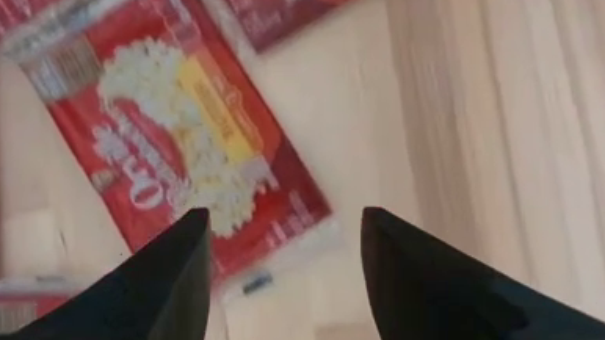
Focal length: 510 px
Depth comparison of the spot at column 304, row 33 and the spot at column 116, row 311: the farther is the spot at column 304, row 33.
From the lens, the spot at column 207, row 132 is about 265 mm away.
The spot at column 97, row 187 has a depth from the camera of 263 mm.
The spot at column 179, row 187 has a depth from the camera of 264 mm.
